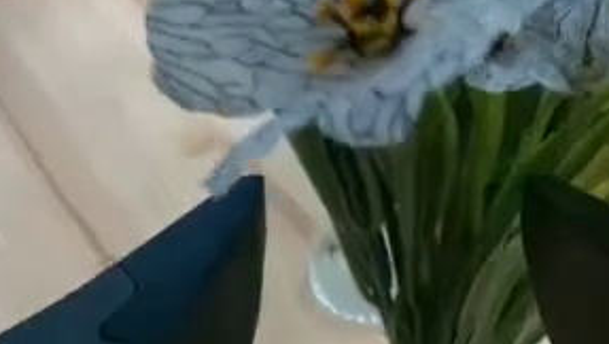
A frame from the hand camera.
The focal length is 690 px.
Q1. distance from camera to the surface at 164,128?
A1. ~49.0 centimeters

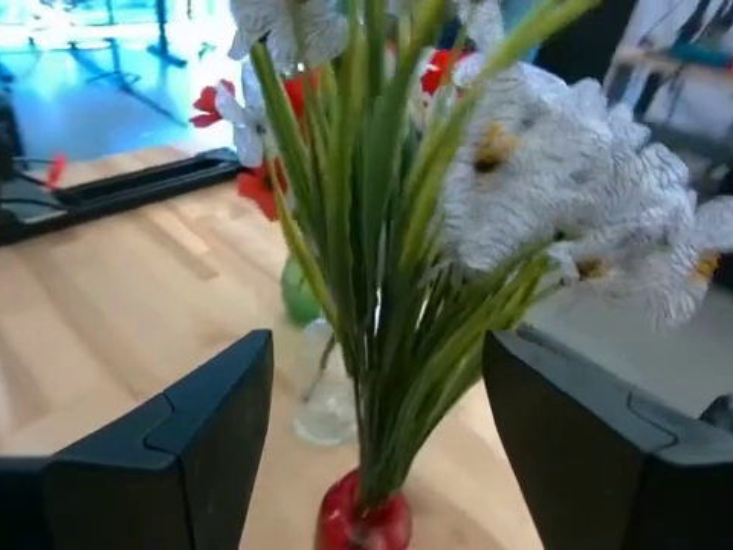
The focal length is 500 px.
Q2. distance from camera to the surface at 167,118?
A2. ~318.8 centimeters

